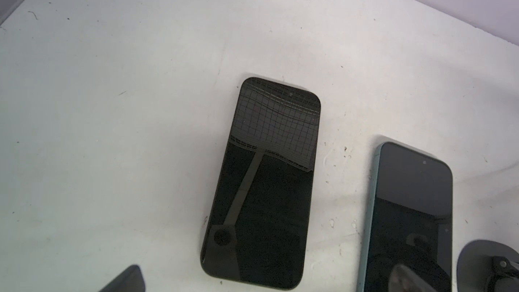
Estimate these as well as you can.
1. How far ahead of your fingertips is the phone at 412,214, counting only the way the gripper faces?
Around 9.4 centimetres to go.
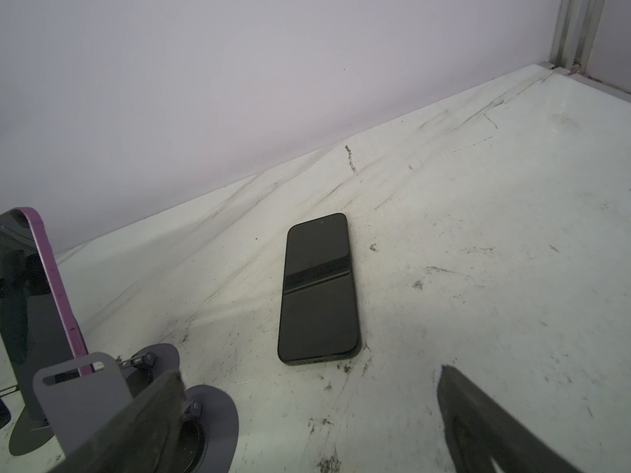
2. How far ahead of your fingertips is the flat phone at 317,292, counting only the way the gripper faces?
Around 13.6 centimetres to go.
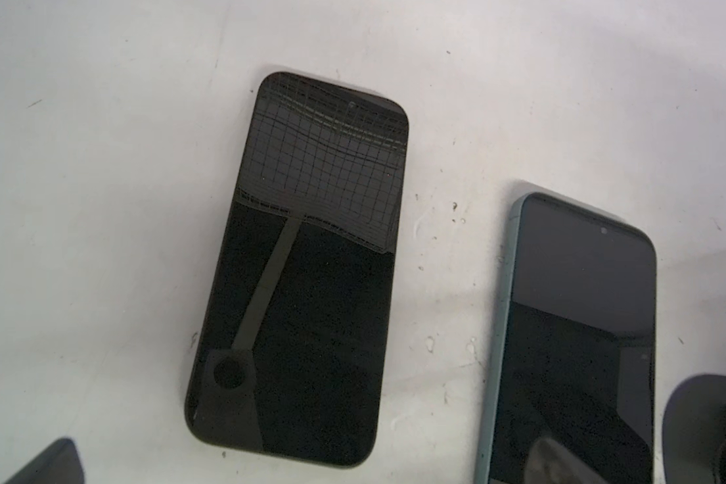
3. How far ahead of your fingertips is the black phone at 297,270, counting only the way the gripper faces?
Around 9.3 centimetres to go.
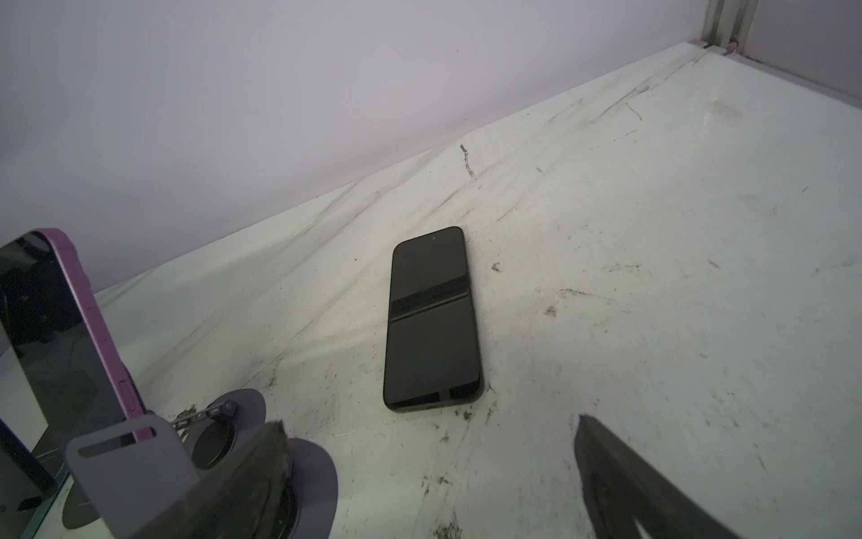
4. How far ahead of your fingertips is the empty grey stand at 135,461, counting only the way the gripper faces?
Around 2.0 centimetres to go.
